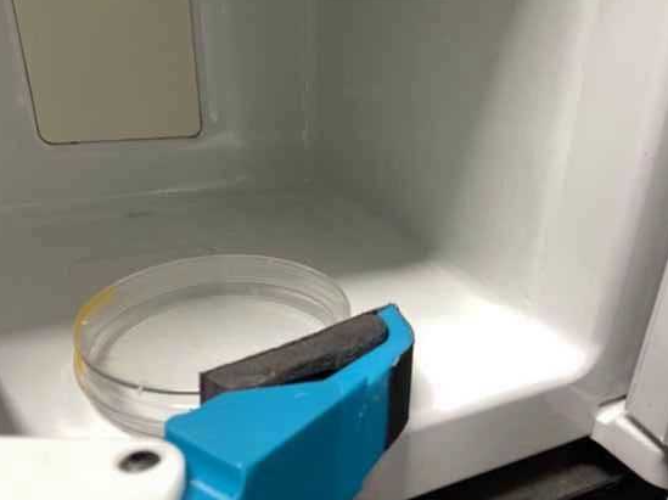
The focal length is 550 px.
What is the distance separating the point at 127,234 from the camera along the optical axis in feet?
1.08

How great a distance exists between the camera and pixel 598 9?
175 millimetres

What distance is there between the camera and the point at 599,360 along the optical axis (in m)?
0.20

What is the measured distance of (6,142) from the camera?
34.5 centimetres

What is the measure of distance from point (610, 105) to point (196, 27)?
0.28m

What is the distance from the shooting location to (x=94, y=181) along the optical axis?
14.80 inches

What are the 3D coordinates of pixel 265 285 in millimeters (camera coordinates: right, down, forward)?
(-30, 15, 237)

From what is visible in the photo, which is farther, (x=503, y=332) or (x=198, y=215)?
(x=198, y=215)

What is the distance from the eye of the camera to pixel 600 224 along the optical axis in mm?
185

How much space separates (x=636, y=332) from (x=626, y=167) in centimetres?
6.0

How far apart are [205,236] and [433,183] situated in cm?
13.8

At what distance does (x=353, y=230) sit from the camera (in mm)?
333

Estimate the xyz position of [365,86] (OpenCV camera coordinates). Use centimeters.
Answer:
(1.9, -9.9, 33.8)

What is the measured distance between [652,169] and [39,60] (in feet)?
1.11

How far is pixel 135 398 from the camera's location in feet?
0.55

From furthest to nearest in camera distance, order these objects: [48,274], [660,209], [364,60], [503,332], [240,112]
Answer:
[240,112], [364,60], [48,274], [503,332], [660,209]

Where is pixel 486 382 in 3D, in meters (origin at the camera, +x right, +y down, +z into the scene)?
(0.053, 0.046, 0.191)

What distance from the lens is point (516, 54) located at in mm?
213

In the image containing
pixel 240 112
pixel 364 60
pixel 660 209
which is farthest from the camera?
pixel 240 112

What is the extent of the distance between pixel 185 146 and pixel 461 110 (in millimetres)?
216

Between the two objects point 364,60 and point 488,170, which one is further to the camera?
point 364,60

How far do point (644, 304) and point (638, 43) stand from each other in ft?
0.28

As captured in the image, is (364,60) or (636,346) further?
(364,60)
